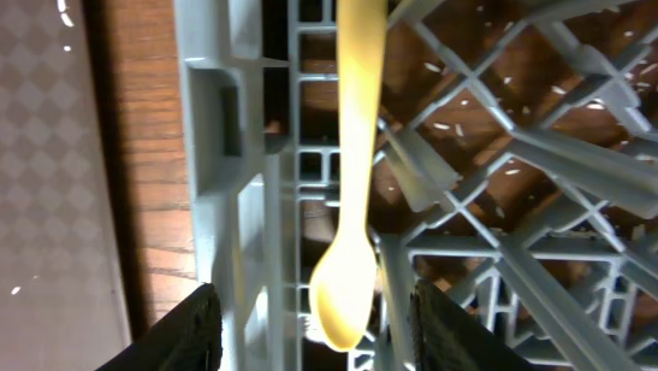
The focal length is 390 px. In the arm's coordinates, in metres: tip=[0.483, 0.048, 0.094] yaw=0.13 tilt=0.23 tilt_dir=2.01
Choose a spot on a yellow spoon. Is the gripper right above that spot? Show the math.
Yellow spoon: pixel (342, 284)
Where the gripper would land: (323, 204)
Error right in the picture ≈ 0.010 m
Error up in the picture ≈ -0.027 m
Picture right, in the arm's axes = (cos(yaw), sin(yaw)) = (cos(0.13), sin(0.13)) = (0.992, 0.130)
Picture up, in the arm's axes = (-sin(yaw), cos(yaw)) = (-0.130, 0.992)
Move = error right · picture right + error up · picture up = 0.010 · (0.992, 0.130) + (-0.027) · (-0.130, 0.992) = (0.013, -0.025) m
Target = tip + move = (0.483, 0.048) + (0.013, -0.025) = (0.496, 0.023) m
Distance to move = √(0.013² + (-0.025)²) = 0.028 m
Lined up (within 0.02 m)? 0.028 ≥ 0.02, so no
